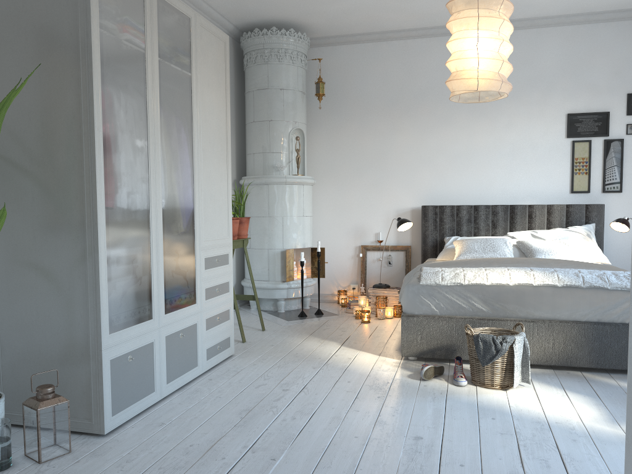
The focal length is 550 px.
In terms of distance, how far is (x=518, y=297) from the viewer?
3.40 metres

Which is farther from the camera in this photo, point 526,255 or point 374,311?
point 374,311

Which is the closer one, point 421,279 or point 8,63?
point 8,63

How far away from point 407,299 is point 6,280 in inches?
91.0

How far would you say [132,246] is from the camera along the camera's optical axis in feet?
10.7

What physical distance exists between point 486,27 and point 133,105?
7.27 ft

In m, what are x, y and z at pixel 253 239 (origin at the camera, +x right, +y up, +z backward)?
(-0.62, 0.07, -5.41)

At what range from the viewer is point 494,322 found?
3457mm

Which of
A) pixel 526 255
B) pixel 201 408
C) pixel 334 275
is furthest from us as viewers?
pixel 334 275

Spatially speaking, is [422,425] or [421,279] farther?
[421,279]

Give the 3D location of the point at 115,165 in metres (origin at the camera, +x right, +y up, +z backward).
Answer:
(-1.20, 0.48, -3.26)

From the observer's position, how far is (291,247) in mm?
5362

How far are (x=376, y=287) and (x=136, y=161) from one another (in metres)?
2.86

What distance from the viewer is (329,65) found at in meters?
5.84

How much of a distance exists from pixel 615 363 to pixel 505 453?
1.46 m

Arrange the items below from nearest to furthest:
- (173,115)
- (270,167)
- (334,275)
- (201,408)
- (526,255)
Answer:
(201,408)
(173,115)
(526,255)
(270,167)
(334,275)

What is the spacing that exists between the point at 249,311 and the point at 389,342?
1768 millimetres

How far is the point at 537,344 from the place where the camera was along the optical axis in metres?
3.40

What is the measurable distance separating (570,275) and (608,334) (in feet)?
1.35

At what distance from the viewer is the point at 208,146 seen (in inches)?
134

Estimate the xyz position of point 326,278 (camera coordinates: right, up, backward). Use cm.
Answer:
(12, -35, -600)

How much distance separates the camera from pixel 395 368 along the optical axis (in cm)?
347

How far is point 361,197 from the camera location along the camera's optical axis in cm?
584
